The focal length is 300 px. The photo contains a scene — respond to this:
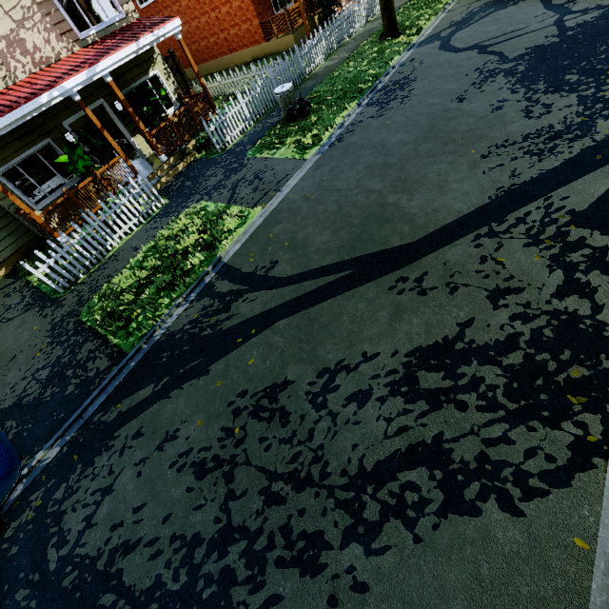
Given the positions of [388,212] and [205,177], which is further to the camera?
[205,177]

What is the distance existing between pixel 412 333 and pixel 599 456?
214cm

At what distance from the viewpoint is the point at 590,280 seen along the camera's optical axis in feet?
12.8

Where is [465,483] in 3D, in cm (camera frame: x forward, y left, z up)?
(305, -162, -180)

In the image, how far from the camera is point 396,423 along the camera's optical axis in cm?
361

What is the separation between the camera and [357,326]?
4633 millimetres

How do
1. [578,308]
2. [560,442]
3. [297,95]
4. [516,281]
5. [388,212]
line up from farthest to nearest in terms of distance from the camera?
[297,95]
[388,212]
[516,281]
[578,308]
[560,442]

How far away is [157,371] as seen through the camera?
5508 mm

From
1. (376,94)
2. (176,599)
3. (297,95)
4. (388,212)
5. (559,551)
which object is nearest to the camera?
(559,551)

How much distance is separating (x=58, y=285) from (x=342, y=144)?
8761mm

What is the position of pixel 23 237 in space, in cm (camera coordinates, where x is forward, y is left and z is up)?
(1081, 998, 238)

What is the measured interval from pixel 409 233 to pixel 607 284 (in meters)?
2.73

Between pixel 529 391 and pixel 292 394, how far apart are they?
2.83m

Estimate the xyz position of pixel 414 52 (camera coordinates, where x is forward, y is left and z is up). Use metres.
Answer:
(11.23, -4.05, 9.29)

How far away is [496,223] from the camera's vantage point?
497 centimetres

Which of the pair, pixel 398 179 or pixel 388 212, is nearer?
pixel 388 212

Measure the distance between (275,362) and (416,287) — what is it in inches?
97.2

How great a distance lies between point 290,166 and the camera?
8820mm

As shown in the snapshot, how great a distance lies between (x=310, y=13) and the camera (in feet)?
56.9

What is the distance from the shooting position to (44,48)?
945cm

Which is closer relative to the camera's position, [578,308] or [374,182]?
[578,308]

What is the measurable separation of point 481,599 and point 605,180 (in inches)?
233

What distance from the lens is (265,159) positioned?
956 centimetres
